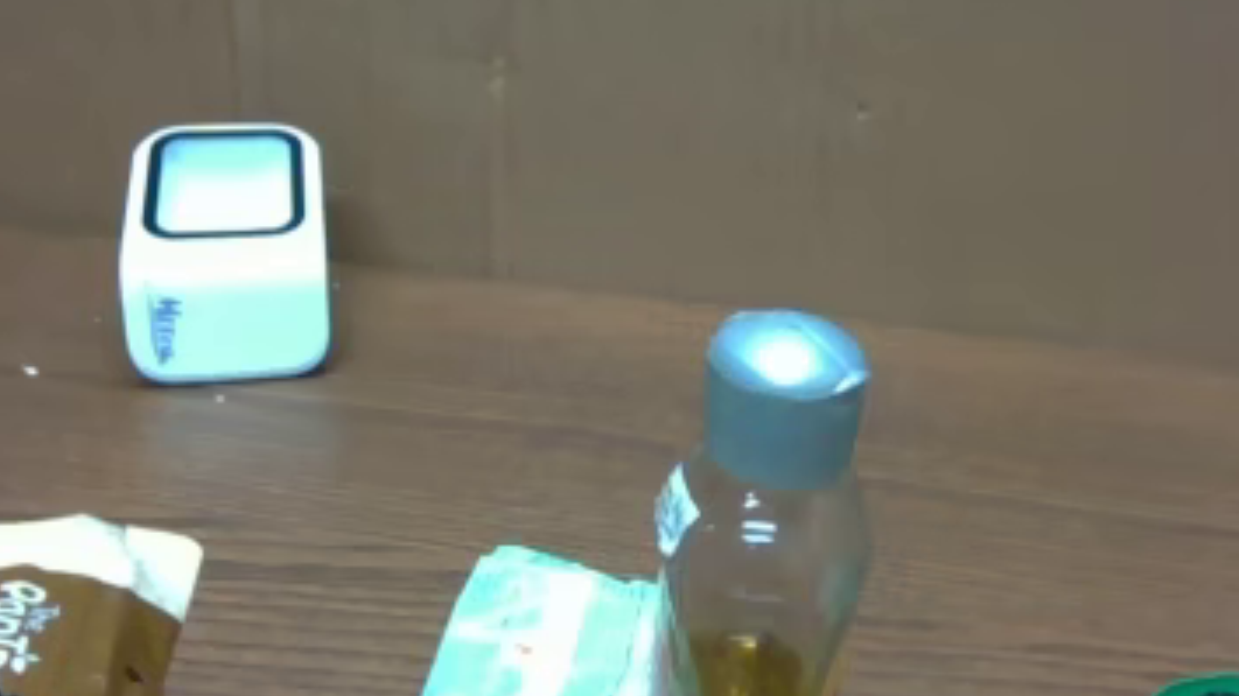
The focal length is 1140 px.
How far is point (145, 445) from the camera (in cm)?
47.1
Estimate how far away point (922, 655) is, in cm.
37.8
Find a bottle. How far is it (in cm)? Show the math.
Position in the image: (761, 512)
Opposite edges: (655, 633), (837, 647)
Apparent span = sqrt((837 - 655)^2 + (647 - 633)^2) = 183 px
Physical span: about 3.6 cm
Depth = focal length * physical span / apparent span = 1140 * 3.6 / 183 = 22.4 cm
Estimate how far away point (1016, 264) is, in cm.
59.3
